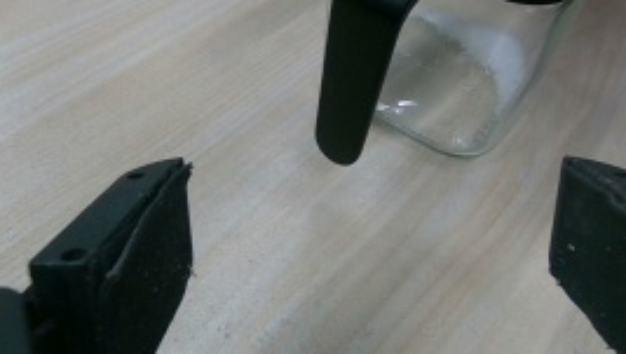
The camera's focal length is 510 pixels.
pixel (162, 184) further from lens than pixel (80, 134)
Write 1 for yes and 0 for no.
0
Guess how far pixel (507, 268) is from the lens. Round it. Answer in a sentence.
Pixel (507, 268) lies at roughly 15 centimeters from the camera.
Compute the depth of pixel (613, 12) in camera coordinates. Round it. Answer in a sentence.
The photo places pixel (613, 12) at a depth of 23 centimeters.
Work out how far pixel (85, 45) is from the camera's viewpoint. Round it. Answer in a sentence.
The estimated depth of pixel (85, 45) from the camera is 20 centimeters.
Say whether pixel (549, 352) is located less than 6 centimeters from the camera that shot this. Write 1 for yes and 0 for no.
0
Give the depth of pixel (296, 317) relative to the camera. Round it. Answer in a sentence.
Pixel (296, 317) is at a depth of 14 centimeters.
how far apart pixel (507, 268) and pixel (85, 45)
Round it. Answer in a sentence.
A string stretched from pixel (507, 268) to pixel (85, 45) would measure 17 centimeters.
need distance pixel (162, 184) to pixel (613, 12)
Round it. Answer in a sentence.
Going straight from pixel (162, 184) to pixel (613, 12) covers 24 centimeters.
